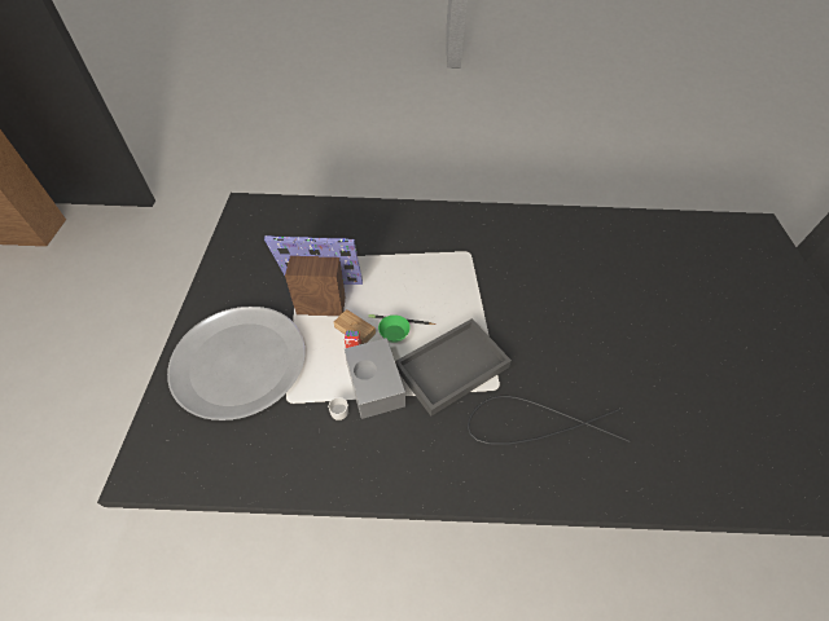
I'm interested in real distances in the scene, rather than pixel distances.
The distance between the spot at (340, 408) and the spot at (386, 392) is 10 centimetres.
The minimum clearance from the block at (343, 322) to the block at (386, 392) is 3 centimetres.
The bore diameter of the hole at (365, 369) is 4 centimetres.
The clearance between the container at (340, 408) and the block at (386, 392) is 2 centimetres.
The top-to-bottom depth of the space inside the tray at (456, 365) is 2 centimetres.
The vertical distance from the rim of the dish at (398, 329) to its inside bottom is 2 centimetres.
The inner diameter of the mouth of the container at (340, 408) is 3 centimetres.
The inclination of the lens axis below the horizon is 52°.
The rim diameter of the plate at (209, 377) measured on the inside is 25 centimetres.
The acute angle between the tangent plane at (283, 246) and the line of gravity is 15°.
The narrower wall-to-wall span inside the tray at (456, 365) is 11 centimetres.
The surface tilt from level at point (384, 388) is 0°.
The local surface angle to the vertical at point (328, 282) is 2°.
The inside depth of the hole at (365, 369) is 2 centimetres.
